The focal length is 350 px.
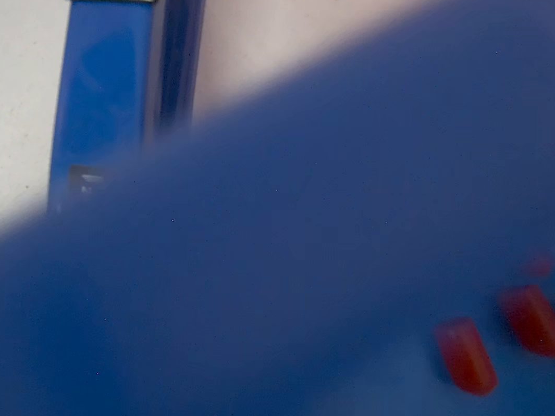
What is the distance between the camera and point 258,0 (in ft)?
0.48

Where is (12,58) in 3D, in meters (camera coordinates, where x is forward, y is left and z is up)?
(0.123, 0.109, 0.058)

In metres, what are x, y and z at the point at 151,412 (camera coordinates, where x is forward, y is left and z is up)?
(0.101, 0.038, -0.056)

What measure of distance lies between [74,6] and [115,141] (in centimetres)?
3.6

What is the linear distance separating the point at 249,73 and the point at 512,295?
0.387ft

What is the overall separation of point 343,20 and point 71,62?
0.11m

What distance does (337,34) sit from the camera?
0.15 m

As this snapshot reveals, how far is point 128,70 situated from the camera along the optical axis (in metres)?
0.09

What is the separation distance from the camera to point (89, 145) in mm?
89

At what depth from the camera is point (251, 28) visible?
143 millimetres

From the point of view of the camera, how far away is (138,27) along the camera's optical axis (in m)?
0.09

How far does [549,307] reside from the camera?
135 mm

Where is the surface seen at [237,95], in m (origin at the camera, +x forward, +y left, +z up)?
(0.137, 0.017, 0.042)

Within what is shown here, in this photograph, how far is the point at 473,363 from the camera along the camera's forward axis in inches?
4.96

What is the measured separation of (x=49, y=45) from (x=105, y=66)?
69 mm

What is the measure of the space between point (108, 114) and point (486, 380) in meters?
0.14

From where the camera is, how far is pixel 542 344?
133 mm
